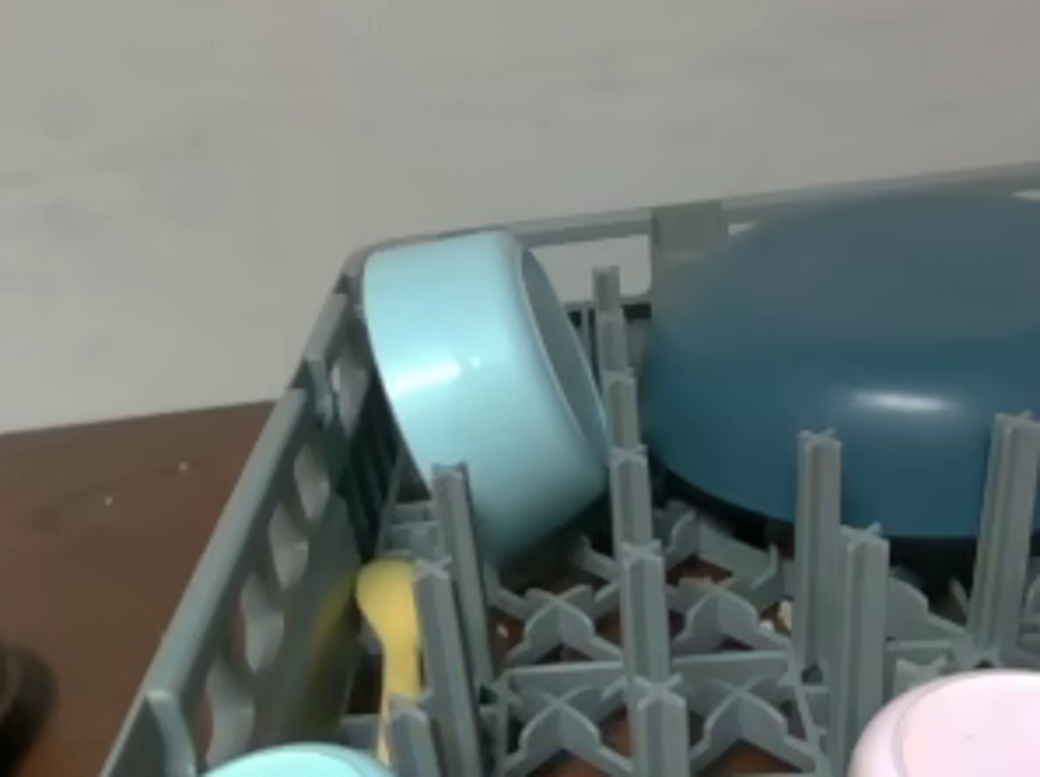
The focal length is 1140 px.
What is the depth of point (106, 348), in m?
0.617
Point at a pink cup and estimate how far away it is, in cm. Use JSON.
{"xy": [1017, 761], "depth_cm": 17.9}
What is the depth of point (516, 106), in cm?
54.4
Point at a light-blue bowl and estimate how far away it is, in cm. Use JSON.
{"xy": [477, 358], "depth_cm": 35.3}
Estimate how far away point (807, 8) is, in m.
0.517
